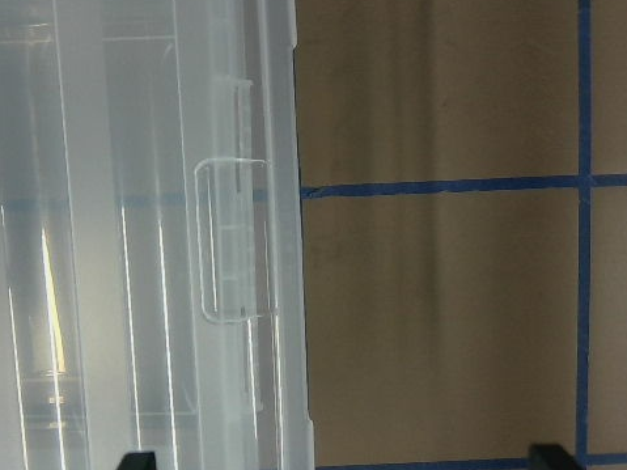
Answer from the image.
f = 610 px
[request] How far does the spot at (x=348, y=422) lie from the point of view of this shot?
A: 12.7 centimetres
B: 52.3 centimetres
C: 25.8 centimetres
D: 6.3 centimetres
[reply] B
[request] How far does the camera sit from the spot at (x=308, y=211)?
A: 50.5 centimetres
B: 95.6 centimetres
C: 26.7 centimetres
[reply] A
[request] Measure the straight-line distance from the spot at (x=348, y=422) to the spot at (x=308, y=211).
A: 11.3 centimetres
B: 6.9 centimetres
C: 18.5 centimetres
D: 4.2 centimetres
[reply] C
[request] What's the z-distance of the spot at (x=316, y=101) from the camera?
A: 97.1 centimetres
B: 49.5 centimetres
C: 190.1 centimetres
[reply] B
